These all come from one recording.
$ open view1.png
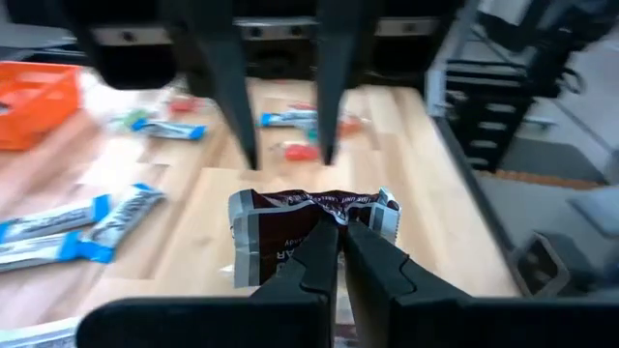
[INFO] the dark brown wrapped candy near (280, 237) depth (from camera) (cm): 10.7
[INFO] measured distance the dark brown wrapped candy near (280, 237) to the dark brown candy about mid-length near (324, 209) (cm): 1.8
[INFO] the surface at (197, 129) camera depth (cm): 42.5
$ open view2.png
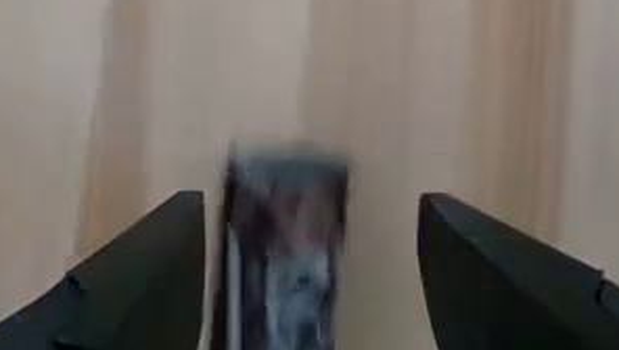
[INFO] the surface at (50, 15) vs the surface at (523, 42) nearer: surface at (50, 15)
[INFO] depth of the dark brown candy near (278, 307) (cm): 14.2
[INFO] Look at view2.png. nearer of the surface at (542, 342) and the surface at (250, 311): surface at (542, 342)
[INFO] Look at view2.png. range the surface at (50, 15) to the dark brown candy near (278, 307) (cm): 7.5
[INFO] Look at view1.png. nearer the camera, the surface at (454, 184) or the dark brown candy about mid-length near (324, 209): dark brown candy about mid-length near (324, 209)
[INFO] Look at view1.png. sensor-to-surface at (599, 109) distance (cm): 226.7
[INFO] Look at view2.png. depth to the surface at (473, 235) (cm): 9.1
